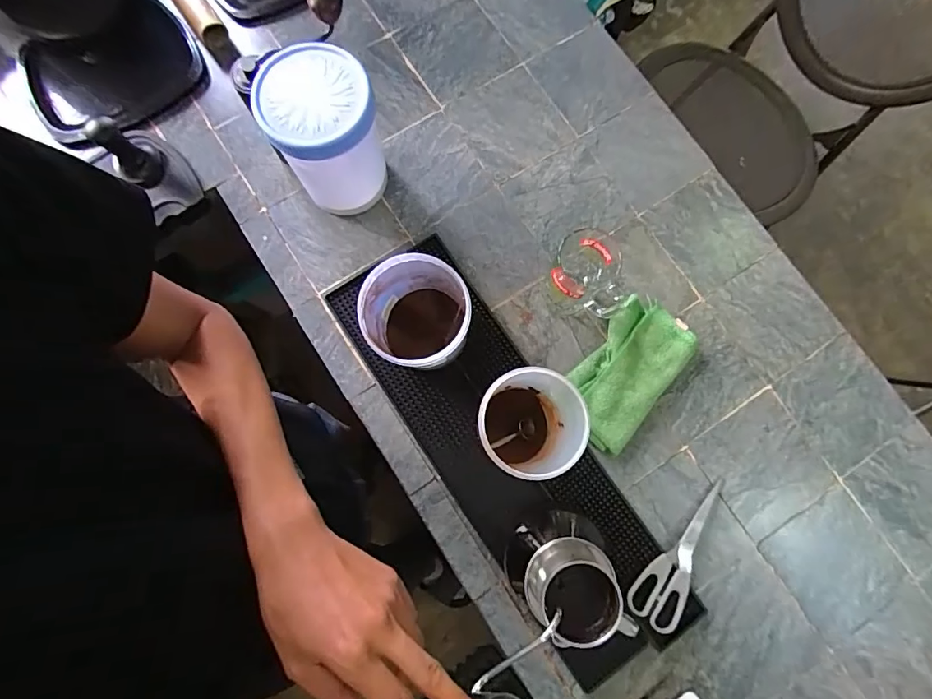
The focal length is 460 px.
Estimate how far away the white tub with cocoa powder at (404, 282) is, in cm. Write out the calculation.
Opposite edges: (415, 252), (415, 369)
True span across the view ≈ 13.8 cm
Apparent span = 369 − 252 = 117 px
Distance from the camera = focal length × true span ÷ apparent span = 460 × 13.8 ÷ 117 = 54.3 cm
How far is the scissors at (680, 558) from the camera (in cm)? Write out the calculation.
Opposite edges: (720, 479), (658, 634)
True span across the view ≈ 20.8 cm
Apparent span = √((720 − 658)² + (634 − 479)²) = 167 px
Distance from the camera = focal length × true span ÷ apparent span = 460 × 20.8 ÷ 167 = 57.3 cm
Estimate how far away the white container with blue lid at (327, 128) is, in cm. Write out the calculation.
Opposite edges: (326, 42), (326, 211)
True span across the view ≈ 21.0 cm
Apparent span = 211 − 42 = 169 px
Distance from the camera = focal length × true span ÷ apparent span = 460 × 21.0 ÷ 169 = 57.2 cm
